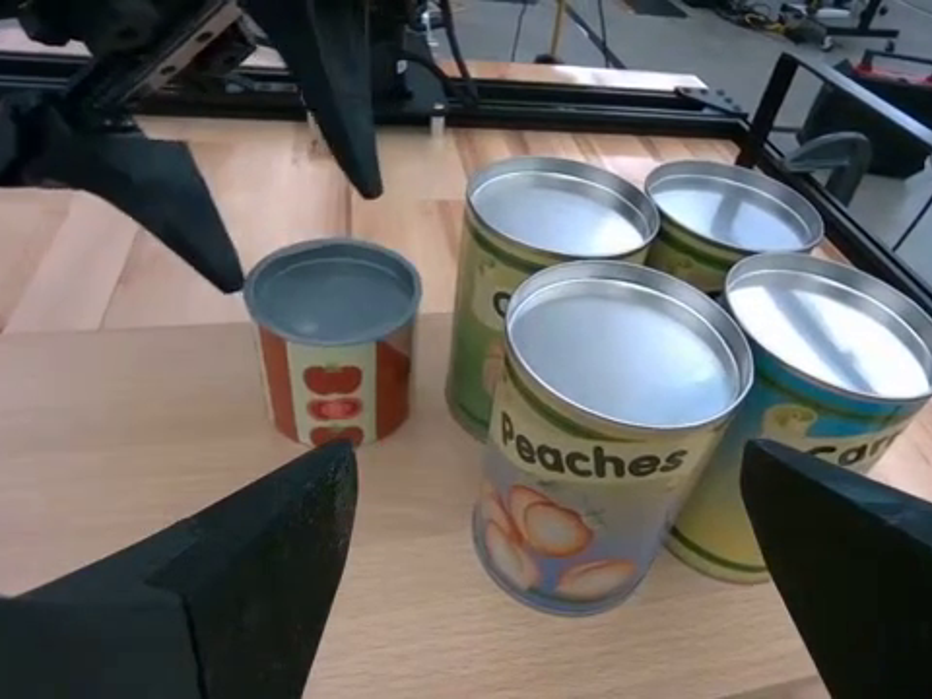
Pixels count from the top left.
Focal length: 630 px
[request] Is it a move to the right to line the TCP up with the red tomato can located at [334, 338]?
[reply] No
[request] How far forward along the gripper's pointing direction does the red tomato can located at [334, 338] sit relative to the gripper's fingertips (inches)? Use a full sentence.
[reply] The remaining forward travel before the fingers are even with the red tomato can located at [334, 338] is 4.5 inches.
